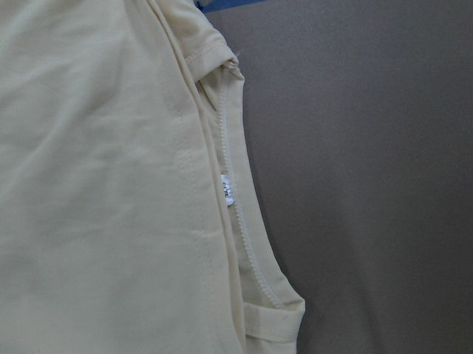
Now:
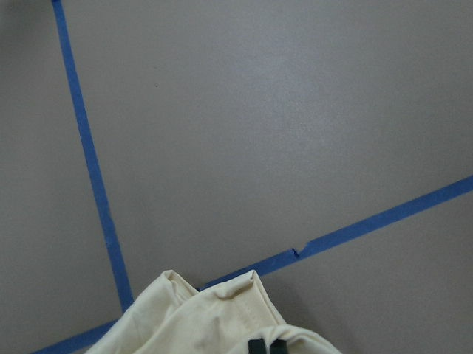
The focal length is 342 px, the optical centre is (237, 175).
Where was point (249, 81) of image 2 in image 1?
out of view
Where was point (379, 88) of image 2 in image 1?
out of view
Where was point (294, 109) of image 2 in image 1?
out of view
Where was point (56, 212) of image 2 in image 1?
out of view
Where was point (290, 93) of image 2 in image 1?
out of view
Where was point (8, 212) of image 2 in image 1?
out of view
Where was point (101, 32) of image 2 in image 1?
out of view
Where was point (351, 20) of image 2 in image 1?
out of view
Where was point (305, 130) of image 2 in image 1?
out of view
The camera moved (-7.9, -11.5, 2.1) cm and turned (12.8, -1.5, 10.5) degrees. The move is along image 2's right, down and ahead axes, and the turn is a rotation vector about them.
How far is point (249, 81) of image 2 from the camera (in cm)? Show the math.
Same point in image 1: out of view, so can't triangulate
Depth by eye ~ 30.7 cm
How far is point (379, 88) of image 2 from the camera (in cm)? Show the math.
Same point in image 1: out of view, so can't triangulate
Depth by eye ~ 28.8 cm
